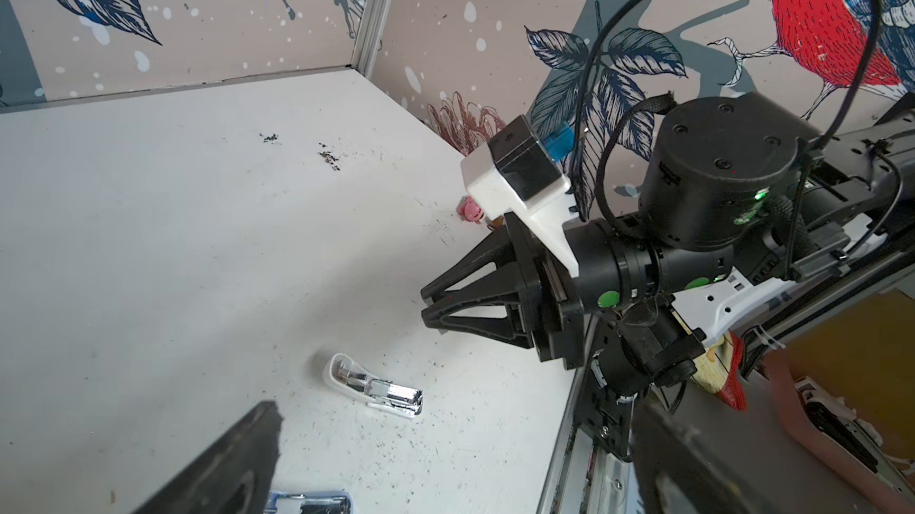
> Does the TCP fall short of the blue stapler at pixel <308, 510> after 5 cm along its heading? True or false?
true
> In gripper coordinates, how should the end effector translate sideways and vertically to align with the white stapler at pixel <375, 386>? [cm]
7.6 to the left, 21.9 down
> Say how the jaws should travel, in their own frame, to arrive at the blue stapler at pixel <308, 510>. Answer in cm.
10.9 to the left, 22.6 down, 8.9 forward
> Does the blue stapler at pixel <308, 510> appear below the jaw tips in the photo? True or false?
true
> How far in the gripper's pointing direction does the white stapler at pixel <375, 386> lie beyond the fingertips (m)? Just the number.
0.188
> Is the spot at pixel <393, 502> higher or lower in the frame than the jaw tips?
lower
